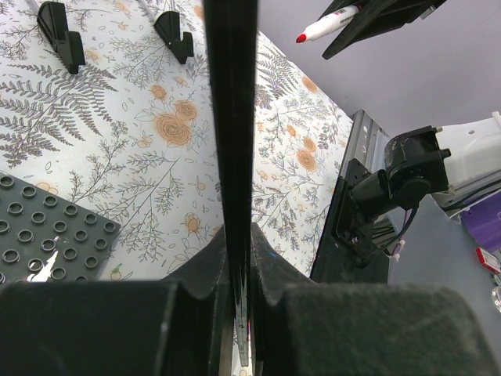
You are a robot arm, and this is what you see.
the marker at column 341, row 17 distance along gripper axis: 0.112 m
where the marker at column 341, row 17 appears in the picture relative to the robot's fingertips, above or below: Above
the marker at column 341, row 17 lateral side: Right
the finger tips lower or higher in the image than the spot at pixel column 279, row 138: Lower
